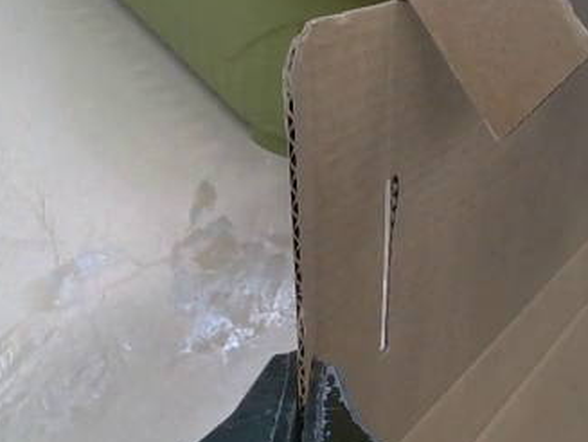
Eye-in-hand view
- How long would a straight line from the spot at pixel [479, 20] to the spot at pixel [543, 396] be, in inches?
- 7.8 inches
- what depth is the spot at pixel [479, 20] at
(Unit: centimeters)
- 13.5 centimeters
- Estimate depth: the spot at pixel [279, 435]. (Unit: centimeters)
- 9.8 centimeters
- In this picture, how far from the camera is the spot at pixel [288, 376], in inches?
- 5.0 inches
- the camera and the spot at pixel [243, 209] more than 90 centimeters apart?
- no
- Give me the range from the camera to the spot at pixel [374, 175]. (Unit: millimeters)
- 155 millimeters
